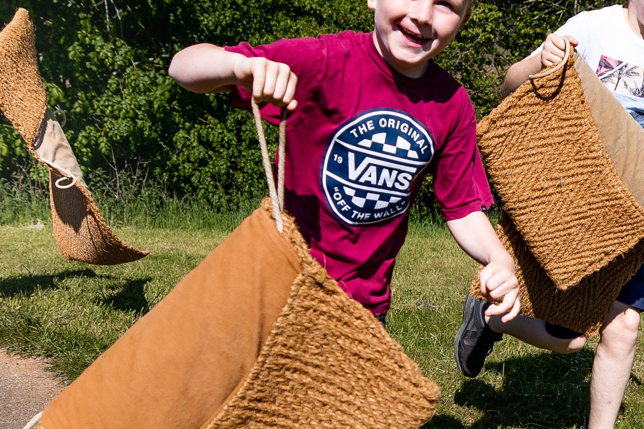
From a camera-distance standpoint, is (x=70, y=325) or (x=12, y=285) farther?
(x=12, y=285)

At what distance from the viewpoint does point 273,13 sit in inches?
396

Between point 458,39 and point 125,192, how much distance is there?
469 cm

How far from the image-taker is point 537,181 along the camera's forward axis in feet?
9.36

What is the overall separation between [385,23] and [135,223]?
731cm

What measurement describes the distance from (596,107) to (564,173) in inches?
10.3

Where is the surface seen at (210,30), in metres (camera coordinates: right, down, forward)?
(-1.35, -2.23, 9.50)

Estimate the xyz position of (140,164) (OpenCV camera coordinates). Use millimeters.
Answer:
(-2255, -622, 9693)

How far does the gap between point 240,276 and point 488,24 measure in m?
9.06

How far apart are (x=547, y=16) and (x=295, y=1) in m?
3.37

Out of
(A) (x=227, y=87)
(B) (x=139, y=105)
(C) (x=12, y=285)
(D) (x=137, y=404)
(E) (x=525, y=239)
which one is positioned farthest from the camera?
(B) (x=139, y=105)

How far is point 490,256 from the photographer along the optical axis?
226 cm

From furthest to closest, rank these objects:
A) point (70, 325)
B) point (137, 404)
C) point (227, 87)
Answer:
point (70, 325) → point (227, 87) → point (137, 404)

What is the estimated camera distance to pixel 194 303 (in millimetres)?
1711

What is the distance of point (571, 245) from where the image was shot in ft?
9.56

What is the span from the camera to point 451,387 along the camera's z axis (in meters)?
3.96

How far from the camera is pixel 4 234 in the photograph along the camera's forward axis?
7.65 m

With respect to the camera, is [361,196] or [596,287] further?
[596,287]

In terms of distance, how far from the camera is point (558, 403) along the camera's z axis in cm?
392

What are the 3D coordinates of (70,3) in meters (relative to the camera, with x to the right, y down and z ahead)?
(-2.84, -2.39, 8.84)

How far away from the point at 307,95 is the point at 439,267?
532 cm

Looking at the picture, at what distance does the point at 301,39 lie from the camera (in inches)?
85.2

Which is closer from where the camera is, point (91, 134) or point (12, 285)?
point (12, 285)
